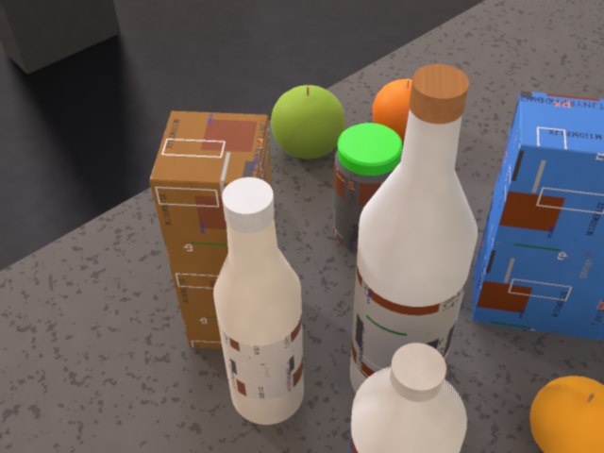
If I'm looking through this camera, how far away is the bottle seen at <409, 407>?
It's roughly 40.9 centimeters from the lens.
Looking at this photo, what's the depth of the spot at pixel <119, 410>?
59.1 centimeters or so.
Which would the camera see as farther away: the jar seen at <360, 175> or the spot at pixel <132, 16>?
Looks like the spot at pixel <132, 16>.
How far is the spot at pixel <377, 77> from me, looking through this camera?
88.2 centimeters.
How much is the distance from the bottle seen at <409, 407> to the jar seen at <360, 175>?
Roughly 26.0 centimeters.
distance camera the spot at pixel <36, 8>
Its depth is about 224.5 centimeters.
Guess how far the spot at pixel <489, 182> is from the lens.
About 75.9 centimeters.
